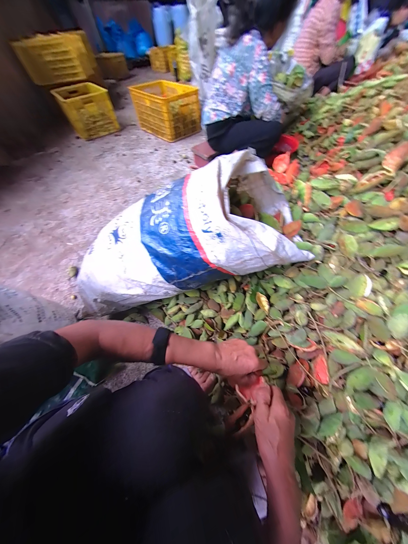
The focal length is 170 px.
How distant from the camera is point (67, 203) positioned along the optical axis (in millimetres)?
1205

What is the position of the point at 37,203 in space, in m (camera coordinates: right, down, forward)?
(-1.202, -0.495, 1.254)

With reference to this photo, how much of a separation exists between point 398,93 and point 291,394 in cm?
191.9

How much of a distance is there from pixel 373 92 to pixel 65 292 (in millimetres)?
2245

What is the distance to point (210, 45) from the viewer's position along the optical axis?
5.736 feet

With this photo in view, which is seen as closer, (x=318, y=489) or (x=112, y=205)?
(x=318, y=489)

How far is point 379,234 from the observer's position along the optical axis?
56.0 centimetres

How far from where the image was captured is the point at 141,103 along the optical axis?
6.585 feet

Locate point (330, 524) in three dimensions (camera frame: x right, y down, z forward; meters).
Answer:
(0.303, 0.603, 0.415)

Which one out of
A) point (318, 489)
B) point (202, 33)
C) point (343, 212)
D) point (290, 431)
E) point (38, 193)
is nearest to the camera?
point (290, 431)

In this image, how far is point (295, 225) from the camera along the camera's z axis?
555 mm

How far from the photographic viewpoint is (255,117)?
1029 mm

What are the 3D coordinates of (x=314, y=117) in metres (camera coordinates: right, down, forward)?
(0.979, -1.360, 1.534)

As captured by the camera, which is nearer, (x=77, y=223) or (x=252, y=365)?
(x=252, y=365)

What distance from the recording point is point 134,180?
1330 mm

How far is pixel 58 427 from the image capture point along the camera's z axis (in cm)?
25.7

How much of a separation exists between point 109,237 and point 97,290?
0.194 meters

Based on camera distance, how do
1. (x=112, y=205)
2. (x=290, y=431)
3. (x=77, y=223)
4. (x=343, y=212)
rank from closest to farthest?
(x=290, y=431) → (x=343, y=212) → (x=77, y=223) → (x=112, y=205)

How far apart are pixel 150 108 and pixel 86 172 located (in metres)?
1.097

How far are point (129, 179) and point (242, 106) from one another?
0.913 meters

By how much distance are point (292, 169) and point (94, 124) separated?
2.393 m

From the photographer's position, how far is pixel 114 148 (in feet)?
5.512

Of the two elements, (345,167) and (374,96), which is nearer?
(345,167)
